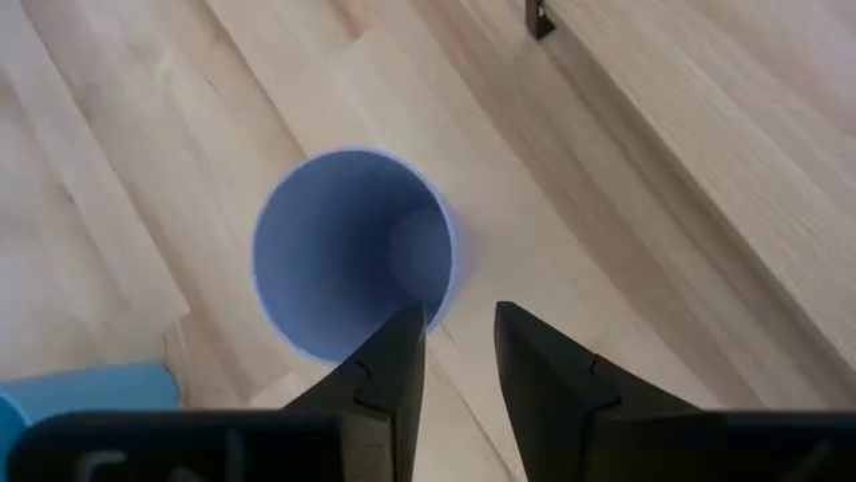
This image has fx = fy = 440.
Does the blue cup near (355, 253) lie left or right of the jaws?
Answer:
left
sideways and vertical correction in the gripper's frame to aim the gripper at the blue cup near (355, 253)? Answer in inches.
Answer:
1.9 to the left, 1.2 down
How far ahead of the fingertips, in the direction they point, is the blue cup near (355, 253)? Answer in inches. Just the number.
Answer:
4.8
